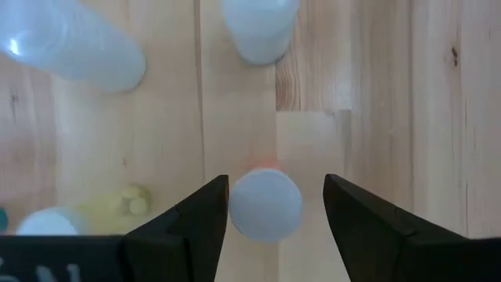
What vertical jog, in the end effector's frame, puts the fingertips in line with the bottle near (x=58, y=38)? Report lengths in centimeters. Up: 6.0 centimeters
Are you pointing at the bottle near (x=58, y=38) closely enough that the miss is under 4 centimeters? No
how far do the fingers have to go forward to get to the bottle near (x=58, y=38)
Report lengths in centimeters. 1.1 centimeters
